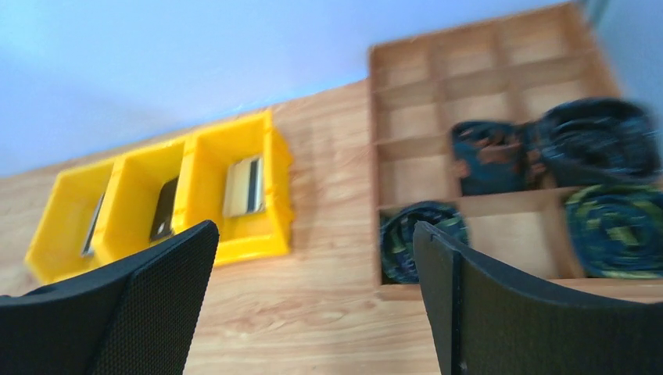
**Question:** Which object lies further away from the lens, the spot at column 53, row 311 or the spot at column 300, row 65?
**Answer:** the spot at column 300, row 65

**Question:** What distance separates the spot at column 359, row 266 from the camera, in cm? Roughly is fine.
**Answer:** 38 centimeters

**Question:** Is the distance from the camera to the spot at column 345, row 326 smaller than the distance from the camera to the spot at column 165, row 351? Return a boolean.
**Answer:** false

